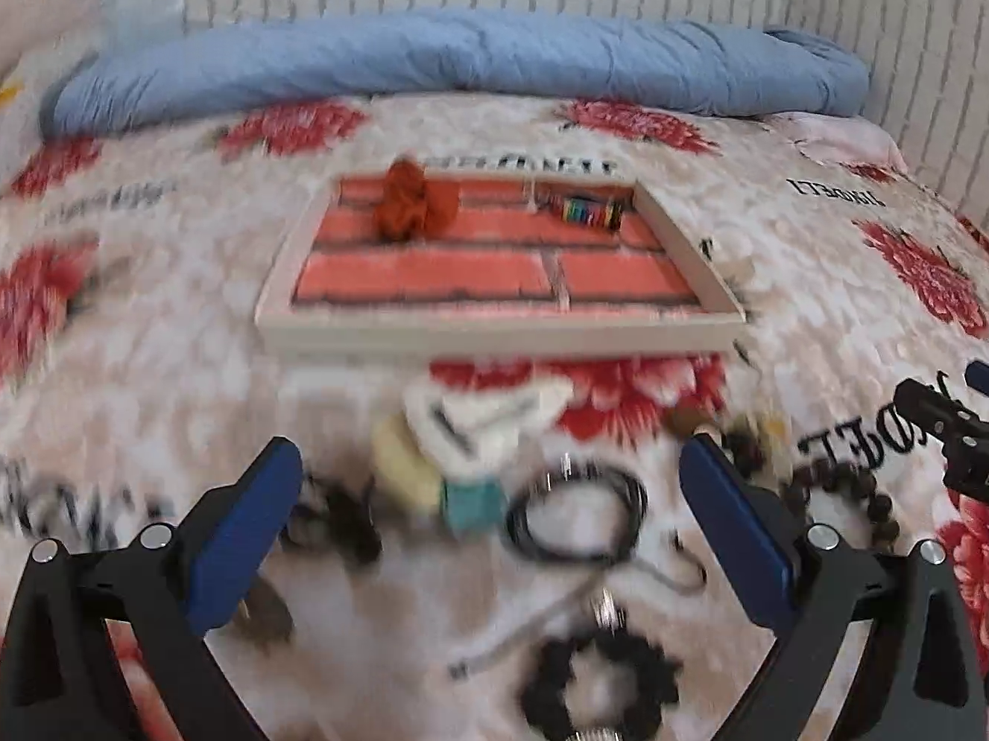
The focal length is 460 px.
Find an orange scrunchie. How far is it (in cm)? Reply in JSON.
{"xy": [415, 205], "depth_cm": 37.1}
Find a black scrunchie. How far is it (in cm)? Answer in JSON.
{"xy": [544, 706], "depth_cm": 13.0}
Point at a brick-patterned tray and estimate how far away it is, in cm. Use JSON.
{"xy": [515, 279], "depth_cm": 35.8}
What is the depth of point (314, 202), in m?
0.384
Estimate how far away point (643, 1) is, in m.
1.050
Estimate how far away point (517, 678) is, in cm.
14.9
